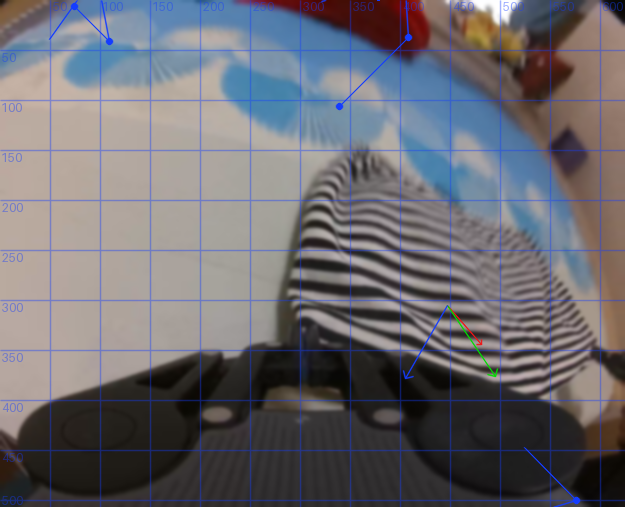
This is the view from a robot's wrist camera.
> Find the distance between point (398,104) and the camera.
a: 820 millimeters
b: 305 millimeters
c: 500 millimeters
c
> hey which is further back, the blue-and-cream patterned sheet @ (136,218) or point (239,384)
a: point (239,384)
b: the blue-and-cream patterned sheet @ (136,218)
b
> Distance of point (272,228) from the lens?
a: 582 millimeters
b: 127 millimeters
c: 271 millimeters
c
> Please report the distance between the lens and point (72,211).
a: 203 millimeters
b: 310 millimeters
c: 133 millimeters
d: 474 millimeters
a
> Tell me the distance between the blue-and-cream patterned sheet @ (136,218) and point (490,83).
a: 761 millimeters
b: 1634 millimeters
b
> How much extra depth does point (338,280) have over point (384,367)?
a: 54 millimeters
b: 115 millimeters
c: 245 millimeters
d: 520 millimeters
b
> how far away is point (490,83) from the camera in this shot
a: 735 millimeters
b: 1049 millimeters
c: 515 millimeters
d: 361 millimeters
b
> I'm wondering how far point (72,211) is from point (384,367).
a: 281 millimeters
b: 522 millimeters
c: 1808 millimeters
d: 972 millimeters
a
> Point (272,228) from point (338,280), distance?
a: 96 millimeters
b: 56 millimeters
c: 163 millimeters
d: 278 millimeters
a
